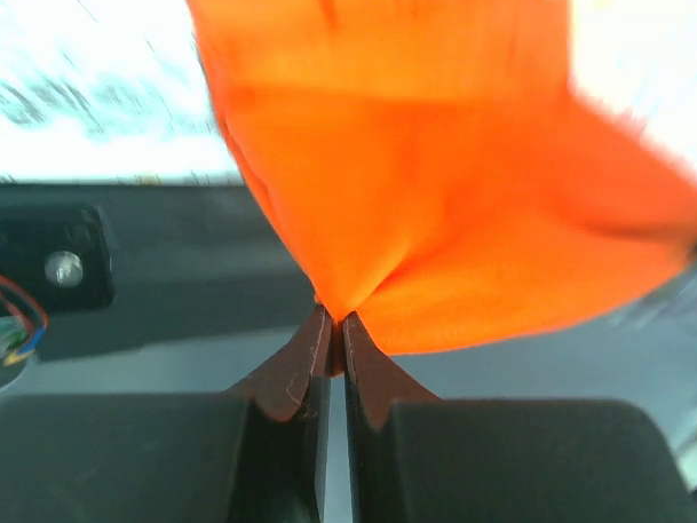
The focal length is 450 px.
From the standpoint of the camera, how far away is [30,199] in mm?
237

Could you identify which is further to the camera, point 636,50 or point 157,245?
point 636,50

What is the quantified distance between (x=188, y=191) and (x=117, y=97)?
61 mm

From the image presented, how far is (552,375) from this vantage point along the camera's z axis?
50.5 centimetres

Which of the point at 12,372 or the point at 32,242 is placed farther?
the point at 12,372

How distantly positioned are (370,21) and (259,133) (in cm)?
8.3

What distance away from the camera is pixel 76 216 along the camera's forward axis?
249mm

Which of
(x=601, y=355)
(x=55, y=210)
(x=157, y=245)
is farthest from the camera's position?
(x=601, y=355)

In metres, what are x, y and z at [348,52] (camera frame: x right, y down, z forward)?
(0.000, -0.111, 0.238)

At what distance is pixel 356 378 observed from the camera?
0.09 m

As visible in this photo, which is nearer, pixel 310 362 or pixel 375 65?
pixel 310 362

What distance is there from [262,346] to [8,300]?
16.6cm

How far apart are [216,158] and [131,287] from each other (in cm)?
10.3

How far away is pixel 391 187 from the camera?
22.8 centimetres

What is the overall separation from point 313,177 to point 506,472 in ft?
0.66

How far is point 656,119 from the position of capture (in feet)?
1.13

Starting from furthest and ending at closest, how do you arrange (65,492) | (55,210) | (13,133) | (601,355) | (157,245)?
(601,355)
(157,245)
(55,210)
(13,133)
(65,492)

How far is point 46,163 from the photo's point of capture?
0.23 m

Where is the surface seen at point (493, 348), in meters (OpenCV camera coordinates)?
(0.143, 0.086, 0.445)

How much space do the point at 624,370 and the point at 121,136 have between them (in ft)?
1.92

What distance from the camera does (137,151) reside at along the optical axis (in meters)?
0.24

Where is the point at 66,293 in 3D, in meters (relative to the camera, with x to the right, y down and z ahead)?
(-0.172, 0.020, 0.268)

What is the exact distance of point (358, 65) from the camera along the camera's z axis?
24.3cm
